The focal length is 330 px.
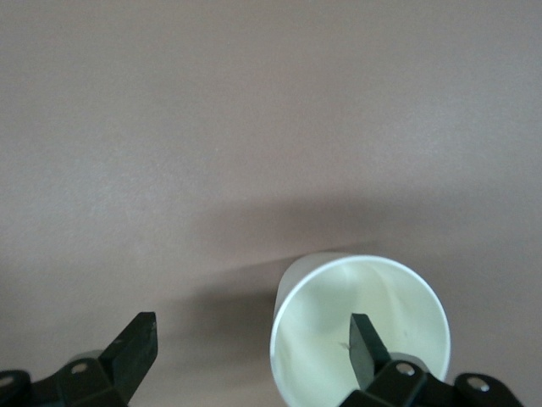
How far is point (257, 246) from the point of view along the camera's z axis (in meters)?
0.215

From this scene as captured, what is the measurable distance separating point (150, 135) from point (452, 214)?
209 mm

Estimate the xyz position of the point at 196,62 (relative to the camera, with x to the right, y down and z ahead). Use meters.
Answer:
(-0.050, -0.094, 0.212)

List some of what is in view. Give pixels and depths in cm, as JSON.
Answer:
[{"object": "cup", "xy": [339, 321], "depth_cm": 21.6}]

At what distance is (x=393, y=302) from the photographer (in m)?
0.179

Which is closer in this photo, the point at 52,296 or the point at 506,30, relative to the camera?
the point at 52,296

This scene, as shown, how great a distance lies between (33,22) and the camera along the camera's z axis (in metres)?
0.204

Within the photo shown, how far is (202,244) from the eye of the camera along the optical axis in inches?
8.35

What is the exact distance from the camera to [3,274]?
20.2 cm

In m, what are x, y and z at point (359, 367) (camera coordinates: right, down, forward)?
(0.035, 0.065, 0.133)

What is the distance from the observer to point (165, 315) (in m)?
0.210

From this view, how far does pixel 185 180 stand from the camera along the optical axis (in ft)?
0.693

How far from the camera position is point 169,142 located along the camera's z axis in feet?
0.690

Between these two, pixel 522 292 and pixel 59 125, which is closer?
pixel 59 125

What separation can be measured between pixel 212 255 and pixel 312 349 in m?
0.086

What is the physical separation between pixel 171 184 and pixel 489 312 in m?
0.234

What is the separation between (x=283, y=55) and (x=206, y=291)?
6.39 inches

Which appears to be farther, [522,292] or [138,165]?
[522,292]
